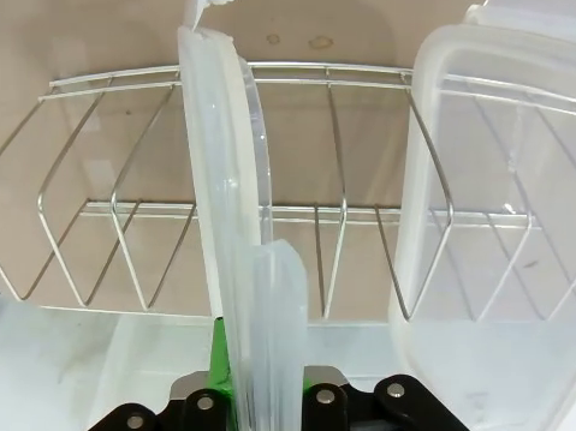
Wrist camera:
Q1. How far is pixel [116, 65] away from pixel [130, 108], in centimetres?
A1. Best guess: 2.7 cm.

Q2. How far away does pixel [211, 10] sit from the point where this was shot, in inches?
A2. That's 7.6 in.

